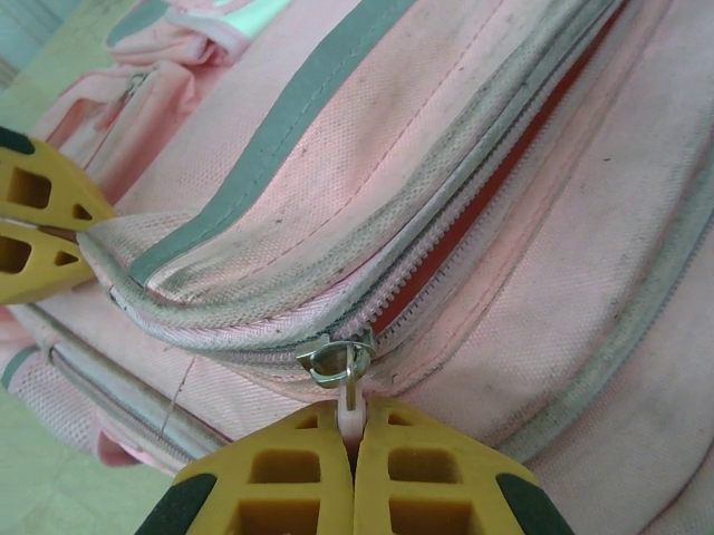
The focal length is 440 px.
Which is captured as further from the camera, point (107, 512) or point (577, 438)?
point (107, 512)

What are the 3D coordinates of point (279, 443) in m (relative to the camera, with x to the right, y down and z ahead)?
(-0.013, 0.030, 0.073)

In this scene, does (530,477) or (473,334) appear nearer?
(530,477)

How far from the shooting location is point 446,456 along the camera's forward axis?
0.070 meters

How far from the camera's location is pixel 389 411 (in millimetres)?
86

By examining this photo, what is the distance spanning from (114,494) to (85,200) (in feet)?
0.607

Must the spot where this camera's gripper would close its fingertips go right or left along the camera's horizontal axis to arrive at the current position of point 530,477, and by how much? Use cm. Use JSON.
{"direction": "right", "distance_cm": 2.4}

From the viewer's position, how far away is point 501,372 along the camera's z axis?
0.101 m

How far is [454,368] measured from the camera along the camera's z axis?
0.104 metres

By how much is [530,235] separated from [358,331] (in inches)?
2.09

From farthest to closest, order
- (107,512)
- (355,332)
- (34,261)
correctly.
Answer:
(107,512), (34,261), (355,332)

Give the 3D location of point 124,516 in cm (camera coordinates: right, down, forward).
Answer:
(-12.5, 13.3, 22.9)

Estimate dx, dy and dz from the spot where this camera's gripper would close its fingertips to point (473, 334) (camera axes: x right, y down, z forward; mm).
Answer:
(27, -19, 12)

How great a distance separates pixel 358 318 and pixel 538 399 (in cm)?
4.7

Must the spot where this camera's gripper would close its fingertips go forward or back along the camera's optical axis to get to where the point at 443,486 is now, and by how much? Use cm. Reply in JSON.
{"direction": "back", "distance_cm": 3.3}

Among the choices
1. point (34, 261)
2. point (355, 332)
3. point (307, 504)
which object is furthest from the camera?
point (34, 261)

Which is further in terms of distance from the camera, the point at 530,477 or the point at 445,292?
the point at 445,292

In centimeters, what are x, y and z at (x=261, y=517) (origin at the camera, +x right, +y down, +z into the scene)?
(-1.4, 3.5, 6.1)

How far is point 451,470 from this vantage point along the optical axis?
69 millimetres

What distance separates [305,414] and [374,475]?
0.97 inches

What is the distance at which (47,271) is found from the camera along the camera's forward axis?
0.406 feet

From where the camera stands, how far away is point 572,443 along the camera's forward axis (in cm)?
10.0

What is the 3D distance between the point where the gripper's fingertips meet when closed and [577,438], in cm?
5.0

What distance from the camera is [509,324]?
105 millimetres

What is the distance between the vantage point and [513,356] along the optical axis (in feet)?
0.333

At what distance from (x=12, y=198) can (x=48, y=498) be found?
21.8 cm
